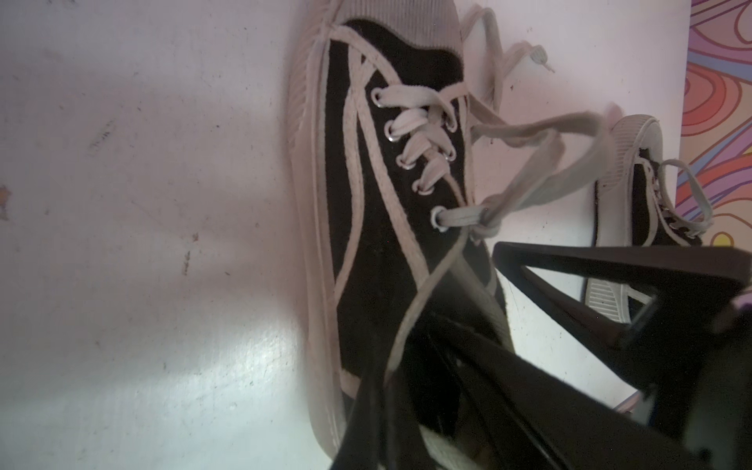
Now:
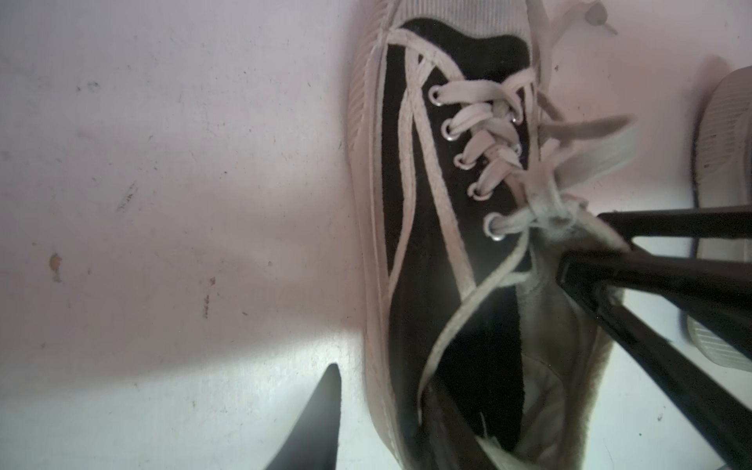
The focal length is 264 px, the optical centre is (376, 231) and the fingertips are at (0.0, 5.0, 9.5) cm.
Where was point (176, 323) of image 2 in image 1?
[151, 278]
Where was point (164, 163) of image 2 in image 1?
[150, 105]
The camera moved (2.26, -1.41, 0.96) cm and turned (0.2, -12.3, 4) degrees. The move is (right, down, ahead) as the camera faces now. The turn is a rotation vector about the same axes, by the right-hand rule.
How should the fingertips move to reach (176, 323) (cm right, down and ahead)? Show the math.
In image 1: (151, 278)
Lens distortion: small
Without the rotation = (151, 278) rotated by (-0.2, 12.3, -4) degrees = (238, 284)
Parallax in x = 238 - 176 = 62 px
Pixels from centre = 238 - 376 = -138 px
Depth = (focal length × move right - pixels from centre × move ahead) / parallax = (264 × 2.26 - (-138) × 0.96) / 62 = (596.64 - (-132.48)) / 62 = 729.12 / 62 = 11.8 cm
Right of the camera ≈ -9.0 cm
Down from the camera ≈ 3.9 cm
From the fingertips = (right, down, depth) - fingertips = (-9.0, 3.9, 11.8) - (0.0, 5.0, 9.5) = (-9.0, -1.1, 2.3) cm
Between the fingers? no
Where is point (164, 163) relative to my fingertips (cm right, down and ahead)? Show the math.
In image 1: (150, 105)
Lens distortion: small
Without the rotation = (150, 105) rotated by (-0.2, 12.3, -4) degrees = (228, 136)
Parallax in x = 228 - 164 = 64 px
Pixels from centre = 228 - 376 = -148 px
Depth = (focal length × move right - pixels from centre × move ahead) / parallax = (264 × 2.26 - (-148) × 0.96) / 64 = (596.64 - (-142.08)) / 64 = 738.72 / 64 = 11.5 cm
Right of the camera ≈ -9.3 cm
Down from the camera ≈ -2.8 cm
From the fingertips = (right, down, depth) - fingertips = (-9.3, -2.8, 11.5) - (0.0, 5.0, 9.5) = (-9.3, -7.8, 2.0) cm
Between the fingers? no
